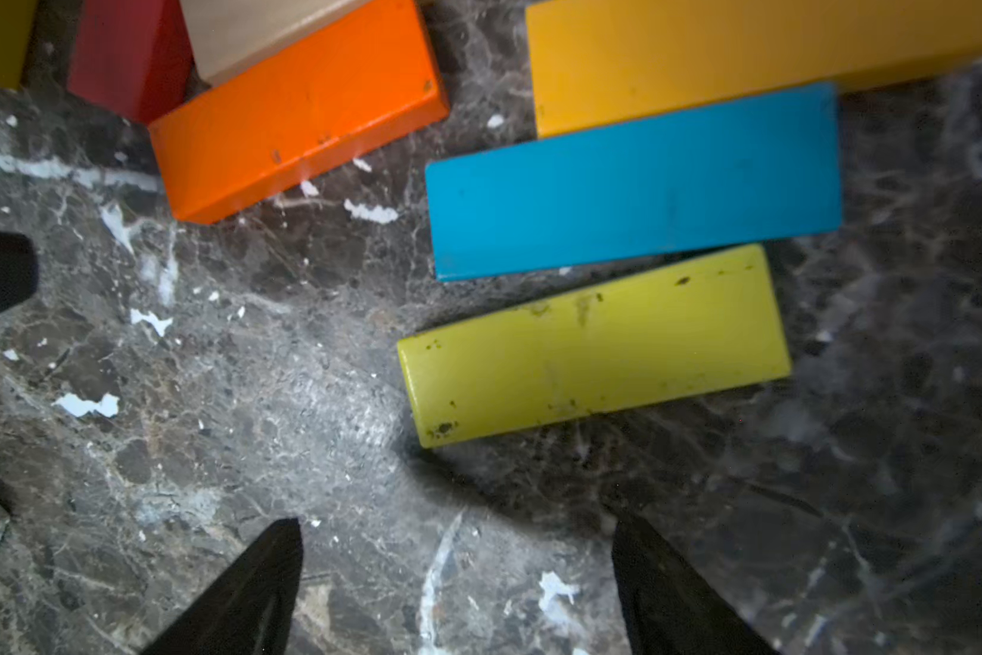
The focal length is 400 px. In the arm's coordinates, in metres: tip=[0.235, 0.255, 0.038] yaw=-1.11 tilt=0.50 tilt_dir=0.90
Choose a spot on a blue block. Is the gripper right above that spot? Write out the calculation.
Blue block: pixel (634, 181)
Where the gripper would land: (473, 484)
Gap right in the picture: about 0.041 m
Gap up in the picture: about 0.079 m
Picture right, in the arm's axes = (cos(yaw), sin(yaw)) = (cos(-1.11), sin(-1.11)) = (0.445, -0.896)
Picture up, in the arm's axes = (-sin(yaw), cos(yaw)) = (0.896, 0.445)
Move = gap right * picture right + gap up * picture up = 0.041 * (0.445, -0.896) + 0.079 * (0.896, 0.445) = (0.089, -0.002) m
Target = tip + move = (0.235, 0.255) + (0.089, -0.002) = (0.324, 0.253) m
Distance to move = sqrt(0.089^2 + (-0.002)^2) = 0.089 m
Lined up (within 0.02 m)? 0.089 >= 0.02, so no
